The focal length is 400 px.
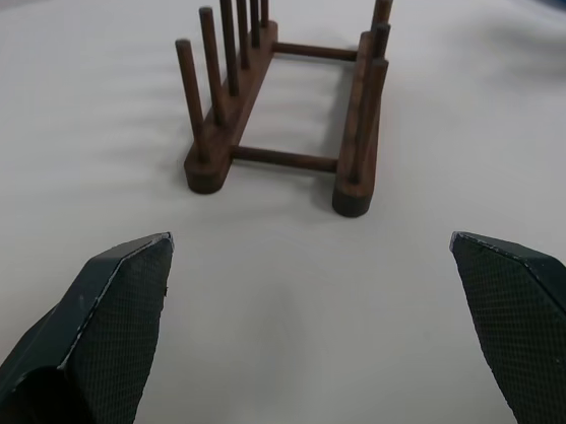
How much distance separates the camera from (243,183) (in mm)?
261

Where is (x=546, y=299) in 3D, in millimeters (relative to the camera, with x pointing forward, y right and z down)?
(68, 44, 15)

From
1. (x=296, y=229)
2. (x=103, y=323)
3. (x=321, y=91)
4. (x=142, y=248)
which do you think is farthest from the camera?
(x=321, y=91)

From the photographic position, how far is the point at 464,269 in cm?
9.8

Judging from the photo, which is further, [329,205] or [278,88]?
[278,88]

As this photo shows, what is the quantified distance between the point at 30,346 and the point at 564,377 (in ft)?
0.269

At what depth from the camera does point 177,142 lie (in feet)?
0.935

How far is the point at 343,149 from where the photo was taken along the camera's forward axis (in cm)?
25.4

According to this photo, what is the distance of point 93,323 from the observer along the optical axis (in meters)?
0.062

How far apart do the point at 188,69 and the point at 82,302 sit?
164mm

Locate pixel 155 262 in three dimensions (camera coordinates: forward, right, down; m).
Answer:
(0.091, -0.029, 0.011)

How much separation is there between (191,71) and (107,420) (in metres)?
0.177

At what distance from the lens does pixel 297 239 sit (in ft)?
0.757

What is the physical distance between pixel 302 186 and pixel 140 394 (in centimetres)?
19.3

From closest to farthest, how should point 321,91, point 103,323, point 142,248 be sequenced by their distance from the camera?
point 103,323, point 142,248, point 321,91

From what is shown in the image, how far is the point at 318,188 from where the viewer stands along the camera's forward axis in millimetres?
258

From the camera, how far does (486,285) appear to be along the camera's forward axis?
0.088 metres

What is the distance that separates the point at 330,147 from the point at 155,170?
12.1 centimetres

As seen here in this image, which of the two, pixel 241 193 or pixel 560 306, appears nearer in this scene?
pixel 560 306

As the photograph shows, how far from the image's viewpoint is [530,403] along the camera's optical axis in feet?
0.236

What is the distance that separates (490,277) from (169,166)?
223mm

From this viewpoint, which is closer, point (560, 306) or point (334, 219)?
point (560, 306)

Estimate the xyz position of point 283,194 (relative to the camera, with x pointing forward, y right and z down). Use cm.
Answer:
(25.5, 0.0, -1.1)
